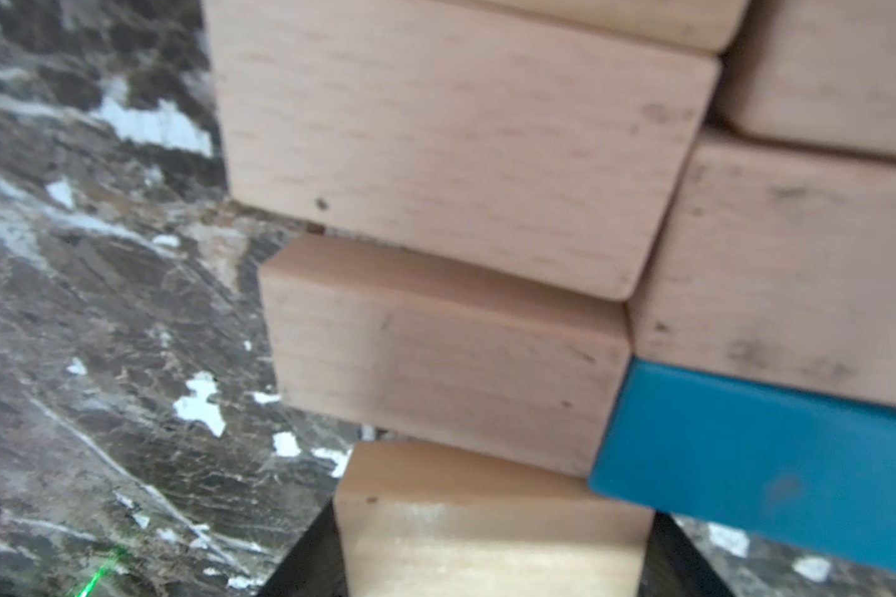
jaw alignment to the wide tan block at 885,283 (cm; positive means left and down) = (-4.8, -6.4)
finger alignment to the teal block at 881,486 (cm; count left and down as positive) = (-6.0, -3.2)
